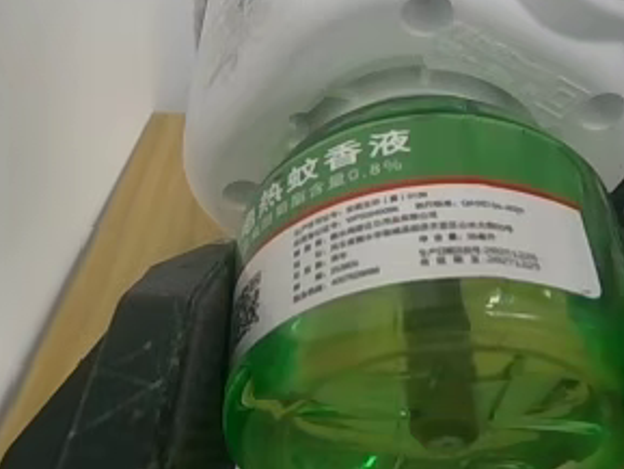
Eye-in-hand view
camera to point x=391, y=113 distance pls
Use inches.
Close to 3.3 inches.

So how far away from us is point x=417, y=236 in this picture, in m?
The depth is 0.070 metres.

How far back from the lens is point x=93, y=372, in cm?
Somewhere near 7.0 centimetres.

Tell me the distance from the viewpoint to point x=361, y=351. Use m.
Its depth is about 0.067 metres.

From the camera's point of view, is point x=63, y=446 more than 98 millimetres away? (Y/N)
N

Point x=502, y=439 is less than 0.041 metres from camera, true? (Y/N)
N

